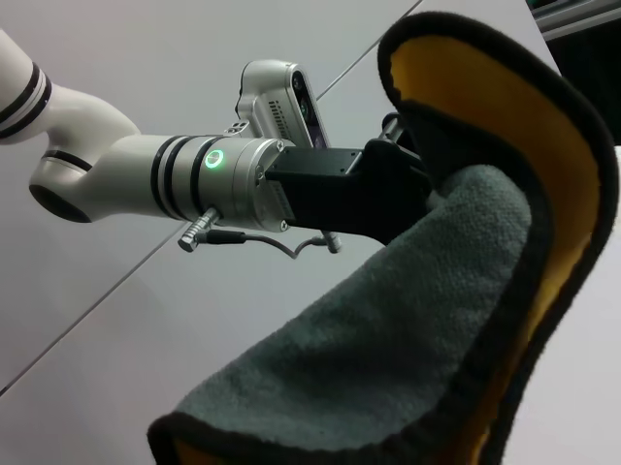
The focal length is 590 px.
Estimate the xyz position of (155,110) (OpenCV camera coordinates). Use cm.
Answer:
(-17.4, -13.3, 63.8)

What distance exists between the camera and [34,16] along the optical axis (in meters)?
0.579

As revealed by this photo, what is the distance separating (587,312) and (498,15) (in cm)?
48.4

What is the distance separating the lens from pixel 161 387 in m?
0.654

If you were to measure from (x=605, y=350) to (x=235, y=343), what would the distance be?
0.443 meters

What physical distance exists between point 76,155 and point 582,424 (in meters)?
0.574

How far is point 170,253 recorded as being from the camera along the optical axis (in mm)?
654

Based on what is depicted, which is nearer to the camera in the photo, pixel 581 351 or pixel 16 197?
pixel 16 197

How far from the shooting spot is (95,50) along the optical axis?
0.607 meters

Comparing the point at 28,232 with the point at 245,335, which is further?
the point at 245,335

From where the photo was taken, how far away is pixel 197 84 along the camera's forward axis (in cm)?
65.8

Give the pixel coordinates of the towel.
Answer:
(408, 339)

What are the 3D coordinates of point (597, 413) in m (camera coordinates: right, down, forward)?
(0.304, 0.195, 0.645)

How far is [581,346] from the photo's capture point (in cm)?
72.0

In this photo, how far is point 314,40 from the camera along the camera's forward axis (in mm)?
724

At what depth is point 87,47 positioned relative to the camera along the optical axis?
60.3cm

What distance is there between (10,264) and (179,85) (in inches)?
10.01
